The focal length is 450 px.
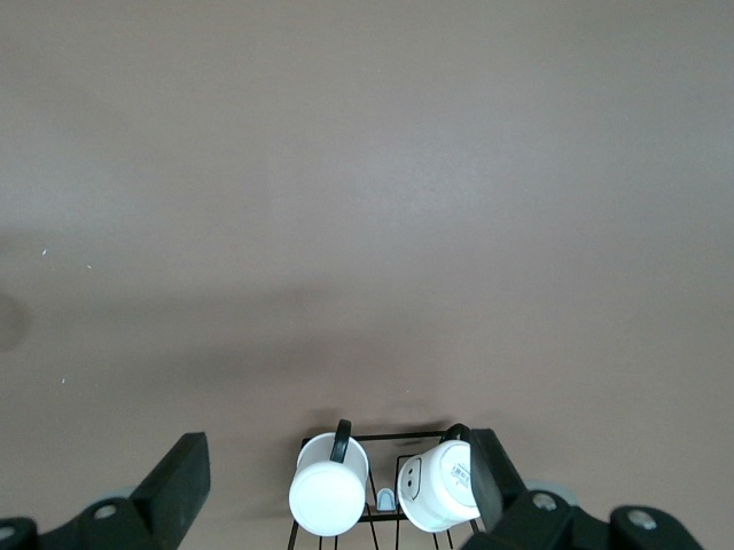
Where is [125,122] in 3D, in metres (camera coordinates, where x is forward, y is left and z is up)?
(0.593, 0.329, 0.209)

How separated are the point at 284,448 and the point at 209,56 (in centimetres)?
55.7

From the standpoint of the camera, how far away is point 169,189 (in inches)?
23.80

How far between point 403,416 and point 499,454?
0.541 metres

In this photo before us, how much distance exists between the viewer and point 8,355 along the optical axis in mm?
630

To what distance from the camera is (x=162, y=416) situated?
0.644 metres

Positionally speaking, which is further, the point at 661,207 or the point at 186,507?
the point at 661,207

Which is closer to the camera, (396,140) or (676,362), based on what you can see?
(396,140)

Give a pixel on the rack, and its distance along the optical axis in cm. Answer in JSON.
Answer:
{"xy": [383, 503], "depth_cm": 52.6}

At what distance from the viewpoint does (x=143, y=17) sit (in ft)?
1.892

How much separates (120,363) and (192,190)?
27.0cm

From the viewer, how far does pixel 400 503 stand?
0.557 m

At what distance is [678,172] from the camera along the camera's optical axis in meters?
0.608

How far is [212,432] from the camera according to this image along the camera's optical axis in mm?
647

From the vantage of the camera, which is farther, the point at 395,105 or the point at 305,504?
the point at 395,105

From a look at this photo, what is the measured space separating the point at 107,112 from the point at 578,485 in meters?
0.859

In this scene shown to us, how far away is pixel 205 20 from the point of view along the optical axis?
0.578 m

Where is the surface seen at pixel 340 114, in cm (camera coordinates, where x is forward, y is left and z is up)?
(59.5, 4.0, 21.9)
